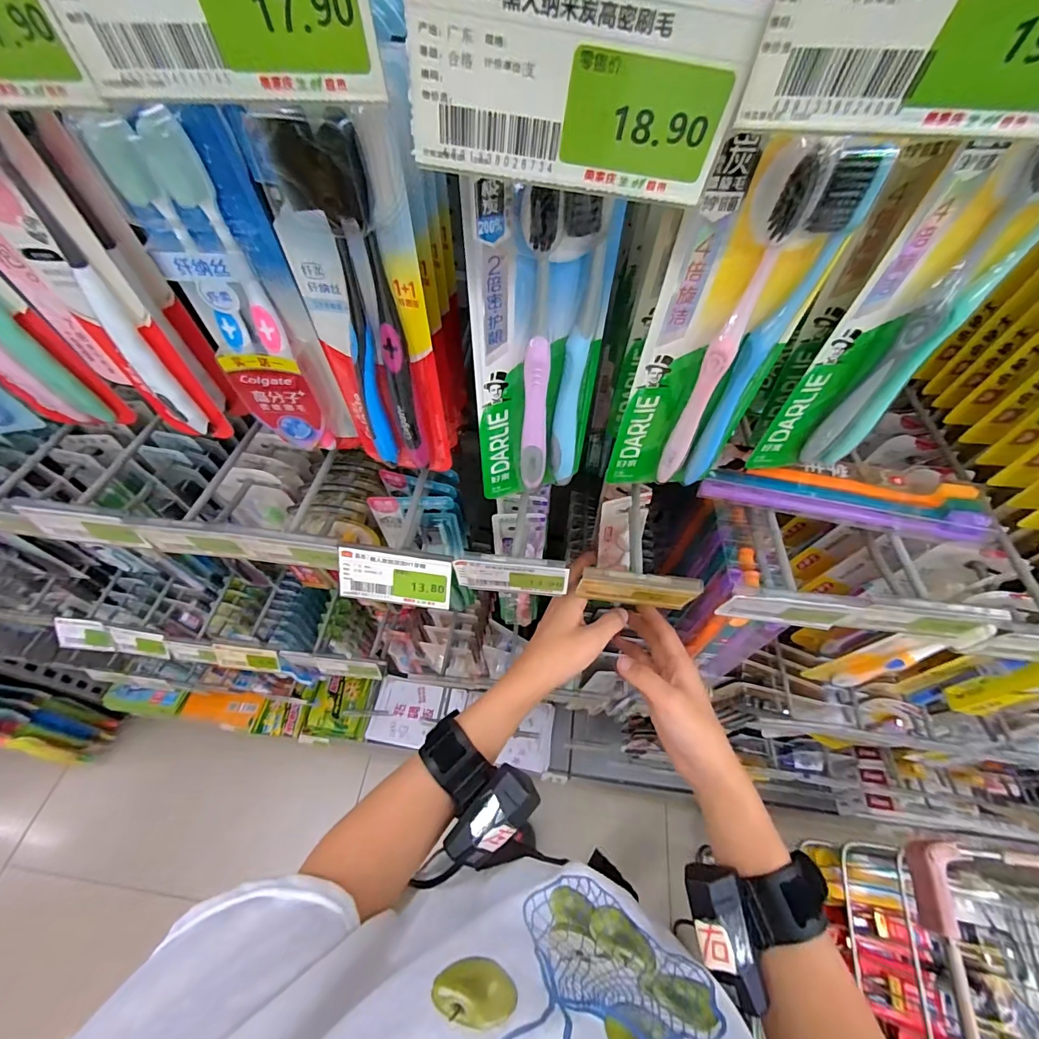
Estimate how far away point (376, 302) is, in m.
0.221
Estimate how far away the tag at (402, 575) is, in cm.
32.9
